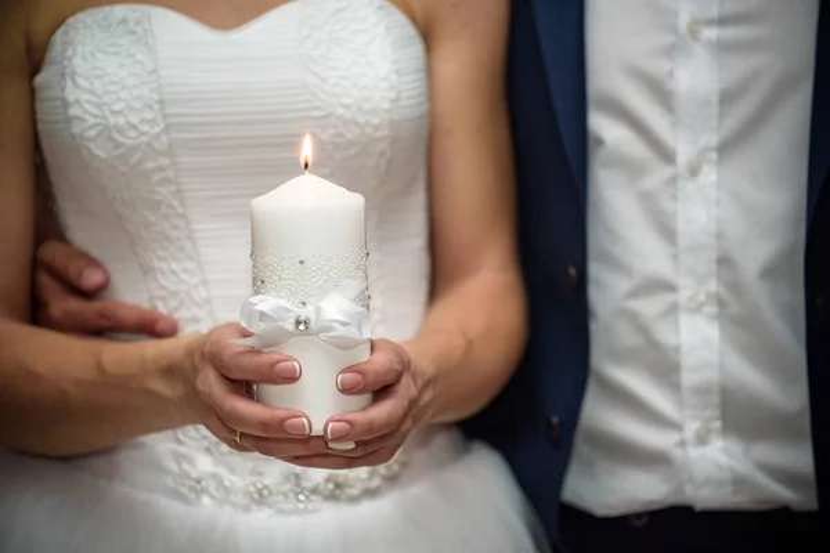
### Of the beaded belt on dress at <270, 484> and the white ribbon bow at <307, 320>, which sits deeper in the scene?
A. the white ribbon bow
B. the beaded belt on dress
B

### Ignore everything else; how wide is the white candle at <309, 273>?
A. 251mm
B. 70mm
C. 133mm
B

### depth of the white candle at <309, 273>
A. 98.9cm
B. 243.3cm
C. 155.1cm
A

